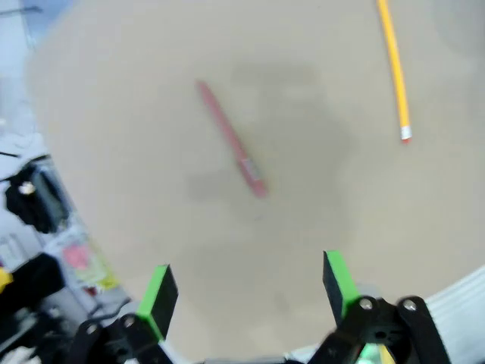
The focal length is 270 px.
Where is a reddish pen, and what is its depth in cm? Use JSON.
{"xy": [246, 164], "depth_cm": 29.1}
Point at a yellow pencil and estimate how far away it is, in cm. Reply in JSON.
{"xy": [398, 76], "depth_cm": 23.5}
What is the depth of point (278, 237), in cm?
31.4
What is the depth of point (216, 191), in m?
0.309
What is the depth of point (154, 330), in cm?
9.9
